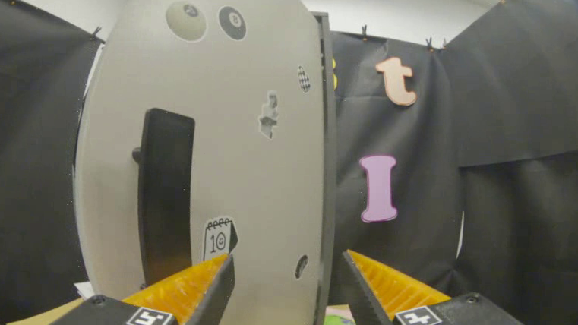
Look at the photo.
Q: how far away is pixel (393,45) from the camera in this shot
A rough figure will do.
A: Around 39 inches.
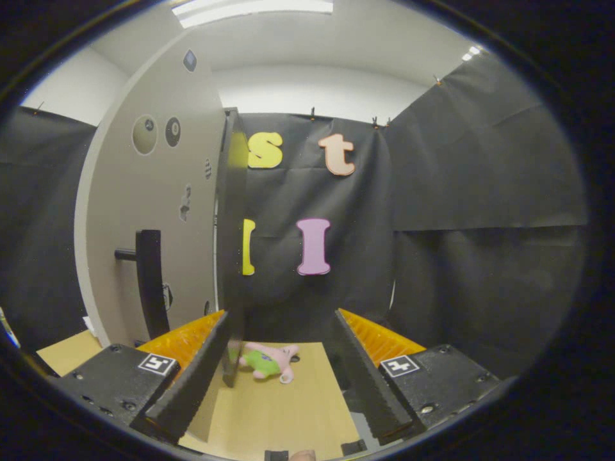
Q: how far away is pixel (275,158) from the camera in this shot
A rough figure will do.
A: Around 38 inches.
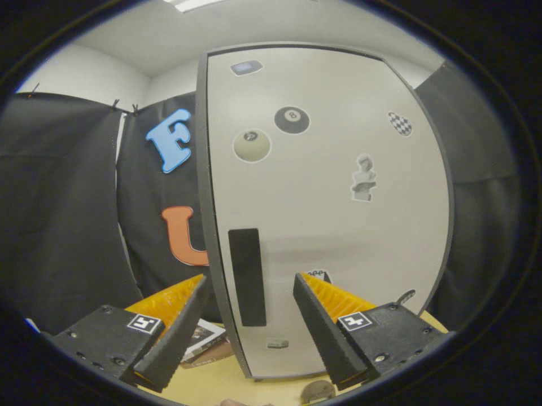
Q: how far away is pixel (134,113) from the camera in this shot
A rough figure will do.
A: Around 31 inches.
